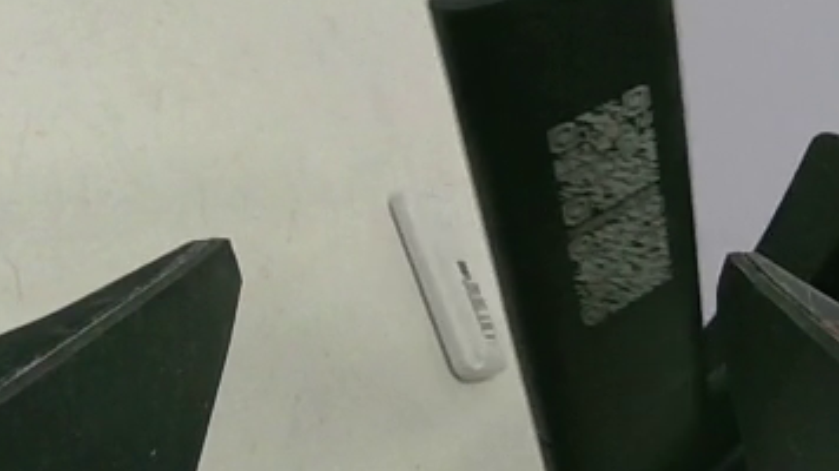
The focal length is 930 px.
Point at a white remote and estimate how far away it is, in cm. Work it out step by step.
Position in the image: (439, 222)
Edge pixels: (426, 192), (494, 373)
Size in the image = √((494 - 426)² + (373 - 192)²) = 193 px
Real size ≈ 13.0 cm
Distance = focal length × real size / size in the image = 930 × 13.0 / 193 = 62.6 cm
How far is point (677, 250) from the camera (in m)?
0.160
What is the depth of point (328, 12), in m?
0.692
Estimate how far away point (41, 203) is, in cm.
38.9
